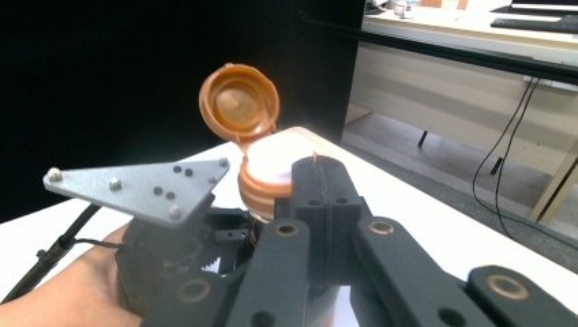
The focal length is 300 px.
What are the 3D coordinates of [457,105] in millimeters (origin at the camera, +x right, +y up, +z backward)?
(766, 262, -1338)

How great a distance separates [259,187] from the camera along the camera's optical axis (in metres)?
0.104

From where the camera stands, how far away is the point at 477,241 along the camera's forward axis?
408 millimetres

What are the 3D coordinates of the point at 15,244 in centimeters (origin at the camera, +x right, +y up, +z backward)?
(-36.2, -10.8, -39.1)

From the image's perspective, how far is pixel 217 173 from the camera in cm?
17.5

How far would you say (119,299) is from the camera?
0.583 ft

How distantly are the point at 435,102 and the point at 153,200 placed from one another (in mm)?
1503

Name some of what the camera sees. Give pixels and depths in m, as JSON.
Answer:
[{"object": "open lid", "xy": [239, 102], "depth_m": 0.147}]

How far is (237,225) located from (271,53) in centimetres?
100.0

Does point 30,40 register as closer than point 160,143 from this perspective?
Yes

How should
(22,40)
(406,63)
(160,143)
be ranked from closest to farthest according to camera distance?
(22,40) < (160,143) < (406,63)

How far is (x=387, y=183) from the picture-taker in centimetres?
51.6

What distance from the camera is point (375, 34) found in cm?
109.8

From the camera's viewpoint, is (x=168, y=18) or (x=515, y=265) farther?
(x=168, y=18)

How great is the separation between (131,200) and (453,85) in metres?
1.469

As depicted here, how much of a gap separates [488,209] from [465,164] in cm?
33.2

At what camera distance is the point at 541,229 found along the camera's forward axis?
129.0cm

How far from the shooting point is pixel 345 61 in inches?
53.77
